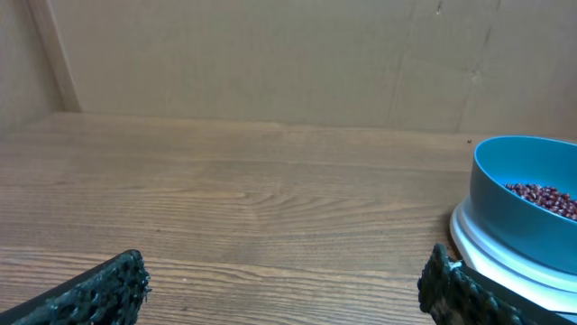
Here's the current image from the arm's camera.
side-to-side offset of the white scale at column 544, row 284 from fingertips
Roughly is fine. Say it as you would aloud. Right: twenty-three centimetres.
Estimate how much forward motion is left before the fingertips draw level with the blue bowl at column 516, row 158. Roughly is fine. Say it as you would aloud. Twenty-four centimetres.
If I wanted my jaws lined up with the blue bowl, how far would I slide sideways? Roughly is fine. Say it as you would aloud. Right: twenty-seven centimetres.
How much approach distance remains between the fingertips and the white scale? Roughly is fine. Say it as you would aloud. Eleven centimetres.
